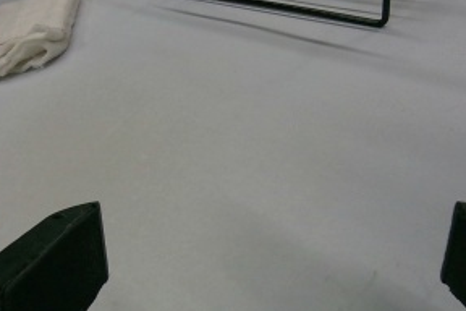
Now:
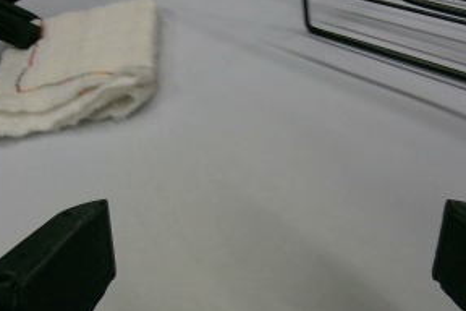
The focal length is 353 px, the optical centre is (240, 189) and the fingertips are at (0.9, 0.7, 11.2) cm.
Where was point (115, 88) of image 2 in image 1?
[30, 41]
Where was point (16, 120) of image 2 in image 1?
out of view
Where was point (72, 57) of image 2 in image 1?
[5, 29]
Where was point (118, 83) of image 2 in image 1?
[32, 37]
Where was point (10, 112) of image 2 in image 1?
out of view
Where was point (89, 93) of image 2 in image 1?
[13, 48]
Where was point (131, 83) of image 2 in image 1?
[42, 36]
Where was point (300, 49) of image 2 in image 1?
[175, 6]
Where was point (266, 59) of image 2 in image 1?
[148, 15]
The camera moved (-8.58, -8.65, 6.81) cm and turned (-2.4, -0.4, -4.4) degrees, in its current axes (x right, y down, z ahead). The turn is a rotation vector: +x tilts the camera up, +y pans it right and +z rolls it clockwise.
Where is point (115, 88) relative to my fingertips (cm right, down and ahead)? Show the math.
In image 1: (30, 41)
Lens distortion: small
Corrected for the turn = (30, 41) rotated by (2.4, 0.4, 4.4) degrees = (42, 8)
Parallax in y = 8 − 88 = -80 px
Pixels from centre = 8 − 189 = -181 px
Depth = (focal length × move down − pixels from centre × move ahead) ÷ parallax = (353 × (-8.65) − (-181) × 6.81) ÷ (-80) = (-3053.45 − (-1232.61)) ÷ (-80) = -1820.84 ÷ (-80) = 22.8 cm
Right of the camera = (x − centre x) × depth ÷ focal length = (115 − 240) × 22.8 ÷ 353 = -8.1 cm
Down from the camera = (y − centre y) × depth ÷ focal length = (88 − 189) × 22.8 ÷ 353 = -6.5 cm
From the fingertips = (right, down, depth) − fingertips = (-8.1, -6.5, 22.8) − (0.9, 0.7, 11.2) = (-9.0, -7.2, 11.6) cm
Would the fingertips close on that exact spot? no
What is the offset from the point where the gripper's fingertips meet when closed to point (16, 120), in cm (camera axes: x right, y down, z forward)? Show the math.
In image 1: out of view, so can't triangulate
Depth ≈ 25.4 cm
Right of the camera = (x − centre x) × depth ÷ focal length = (16 − 240) × 25.4 ÷ 353 = -16.1 cm
Down from the camera = (y − centre y) × depth ÷ focal length = (120 − 189) × 25.4 ÷ 353 = -5.0 cm
From the fingertips = (right, down, depth) − fingertips = (-16.1, -5.0, 25.4) − (0.9, 0.7, 11.2) = (-17.0, -5.7, 14.2) cm
Would the fingertips close on that exact spot? no
